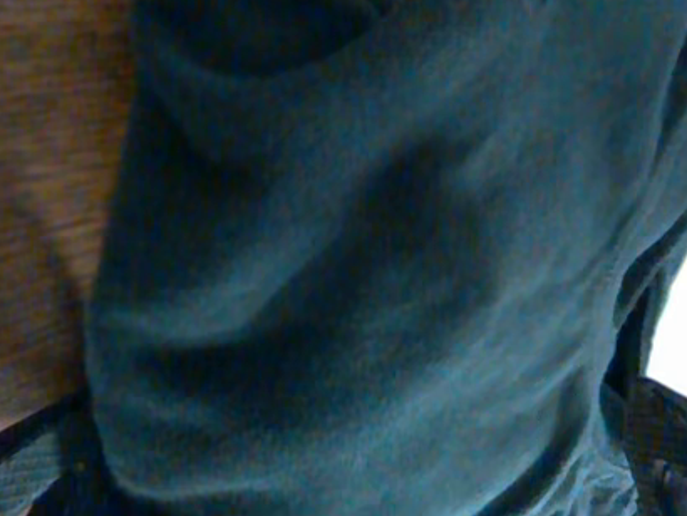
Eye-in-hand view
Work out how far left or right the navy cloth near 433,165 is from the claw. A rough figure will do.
1cm right to line up with the navy cloth near 433,165.

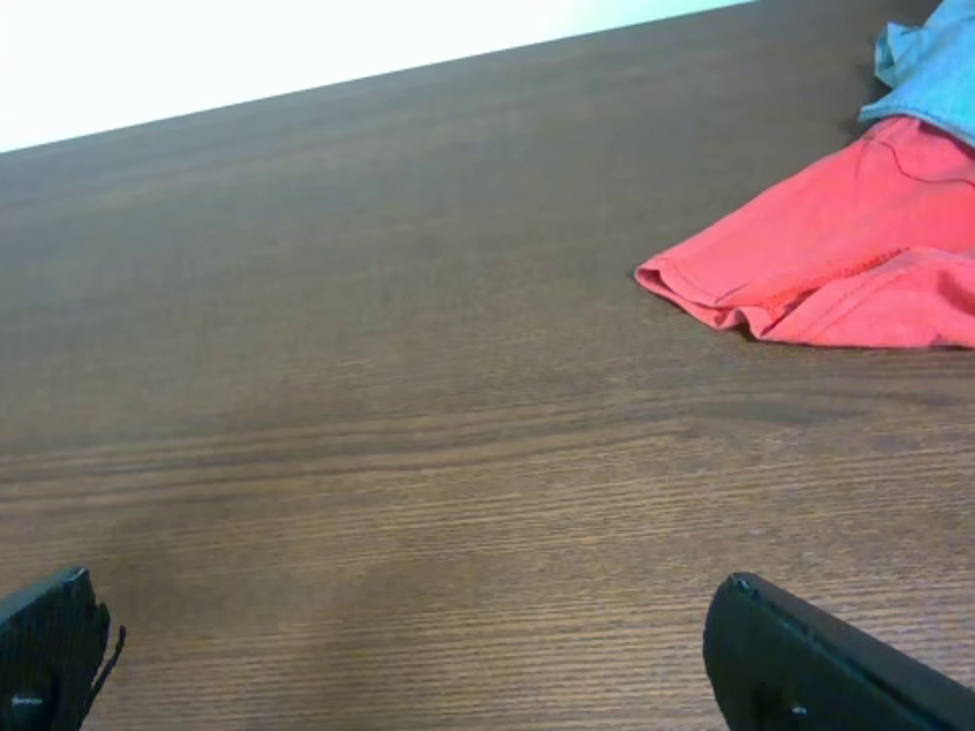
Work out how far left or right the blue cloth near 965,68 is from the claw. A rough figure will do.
30cm right to line up with the blue cloth near 965,68.

